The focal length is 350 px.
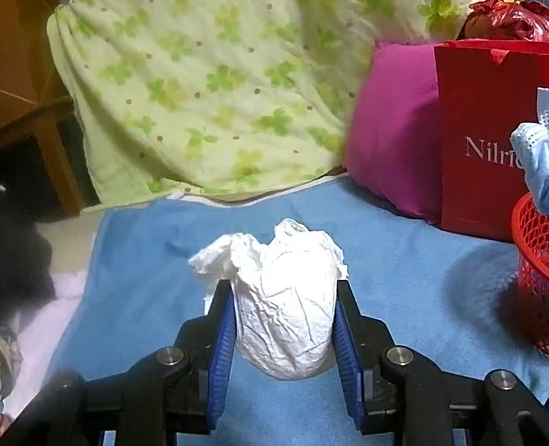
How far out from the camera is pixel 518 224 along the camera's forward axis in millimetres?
328

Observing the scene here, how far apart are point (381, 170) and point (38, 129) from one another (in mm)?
1014

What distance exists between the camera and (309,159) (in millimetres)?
1050

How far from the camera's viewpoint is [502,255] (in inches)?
18.83

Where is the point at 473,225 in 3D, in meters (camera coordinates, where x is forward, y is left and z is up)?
(0.532, -0.338, -0.009)

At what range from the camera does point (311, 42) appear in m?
1.01

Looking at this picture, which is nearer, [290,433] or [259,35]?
[290,433]

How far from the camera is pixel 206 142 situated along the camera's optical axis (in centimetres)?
105.3

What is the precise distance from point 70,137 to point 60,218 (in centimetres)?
28.9

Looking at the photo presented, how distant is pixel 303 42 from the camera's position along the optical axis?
104.1 centimetres

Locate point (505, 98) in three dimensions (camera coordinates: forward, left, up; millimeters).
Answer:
(372, -308, 161)

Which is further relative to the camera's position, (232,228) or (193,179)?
(193,179)

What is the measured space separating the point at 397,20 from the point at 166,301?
830 millimetres

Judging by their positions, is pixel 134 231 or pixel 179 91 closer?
pixel 134 231

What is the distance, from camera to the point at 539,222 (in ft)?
1.26

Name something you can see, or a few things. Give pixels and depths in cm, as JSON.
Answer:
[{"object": "magenta pillow", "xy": [394, 127], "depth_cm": 63.8}, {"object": "green-patterned quilt", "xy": [234, 24], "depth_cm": 102.1}, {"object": "blue mat", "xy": [394, 282], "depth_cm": 51.0}, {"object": "crumpled white tissue", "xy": [280, 299], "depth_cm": 11.1}]

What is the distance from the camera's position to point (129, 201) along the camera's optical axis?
1.16m

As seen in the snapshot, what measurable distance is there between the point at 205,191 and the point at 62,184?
19.68 inches
